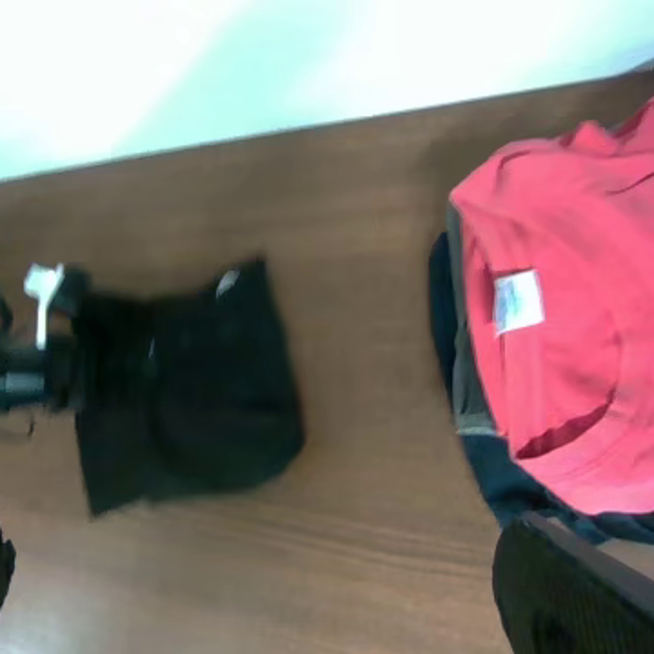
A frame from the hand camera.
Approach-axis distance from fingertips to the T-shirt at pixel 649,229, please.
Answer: 286 millimeters
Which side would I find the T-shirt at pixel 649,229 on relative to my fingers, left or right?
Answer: Right
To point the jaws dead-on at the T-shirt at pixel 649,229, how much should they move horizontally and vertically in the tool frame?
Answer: Right 246 millimeters / down 26 millimeters
